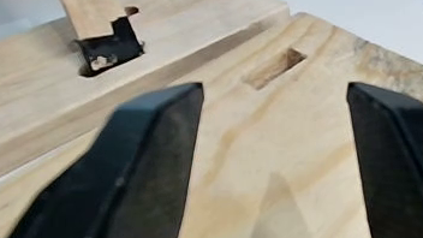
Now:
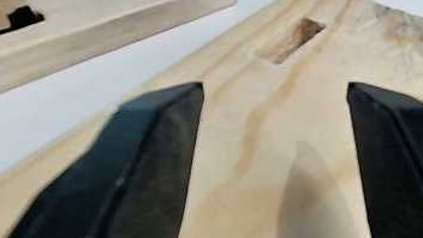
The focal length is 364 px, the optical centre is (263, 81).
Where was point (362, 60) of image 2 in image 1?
[331, 91]
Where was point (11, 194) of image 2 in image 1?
[32, 184]
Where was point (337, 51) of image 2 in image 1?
[311, 81]
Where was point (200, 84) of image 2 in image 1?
on the gripper
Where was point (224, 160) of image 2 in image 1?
[196, 170]
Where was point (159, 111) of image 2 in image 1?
on the gripper
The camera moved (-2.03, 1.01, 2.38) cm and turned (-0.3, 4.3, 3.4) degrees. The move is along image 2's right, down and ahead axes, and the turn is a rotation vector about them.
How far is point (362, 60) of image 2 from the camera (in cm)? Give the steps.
In image 1: (331, 91)
Lens distortion: small
Without the rotation = (331, 91) rotated by (0.3, -4.3, -3.4) degrees = (303, 86)
Disparity in x = 303 − 362 = -59 px
Pixels from centre = 303 − 263 = 40 px
Depth = (focal length × move right − pixels from centre × move ahead) / disparity = (364 × (-2.03) − 40 × 2.38) / (-59) = (-738.92 − 95.2) / (-59) = -834.12 / (-59) = 14.1 cm
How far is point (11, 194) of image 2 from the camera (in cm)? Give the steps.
In image 1: (32, 184)
Lens distortion: small
Without the rotation = (32, 184) rotated by (0.3, -4.3, -3.4) degrees = (-1, 202)
Disparity in x = -1 − 11 = -12 px
Pixels from centre = -1 − 263 = -264 px
Depth = (focal length × move right − pixels from centre × move ahead) / disparity = (364 × (-2.03) − (-264) × 2.38) / (-12) = (-738.92 − (-628.32)) / (-12) = -110.6 / (-12) = 9.2 cm
